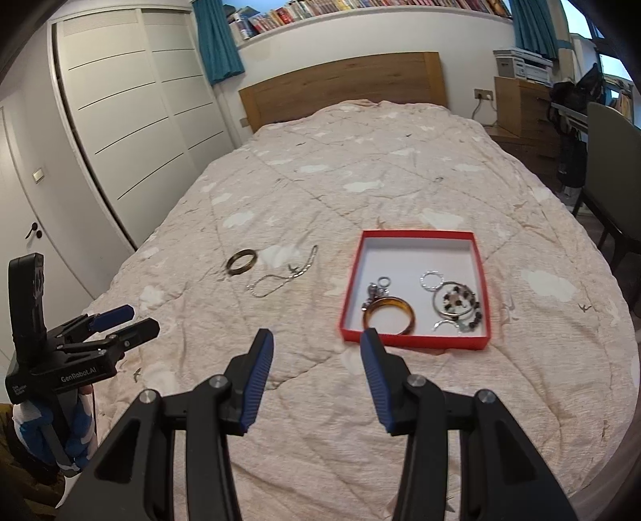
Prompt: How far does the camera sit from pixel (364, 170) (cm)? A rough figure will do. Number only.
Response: 74

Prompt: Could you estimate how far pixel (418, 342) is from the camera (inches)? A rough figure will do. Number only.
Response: 11

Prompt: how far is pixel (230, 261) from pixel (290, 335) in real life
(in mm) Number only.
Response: 263

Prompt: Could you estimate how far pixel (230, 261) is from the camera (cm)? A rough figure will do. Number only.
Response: 54

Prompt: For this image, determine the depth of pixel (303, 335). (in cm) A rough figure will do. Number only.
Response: 35

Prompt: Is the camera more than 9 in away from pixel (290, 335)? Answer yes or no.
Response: yes

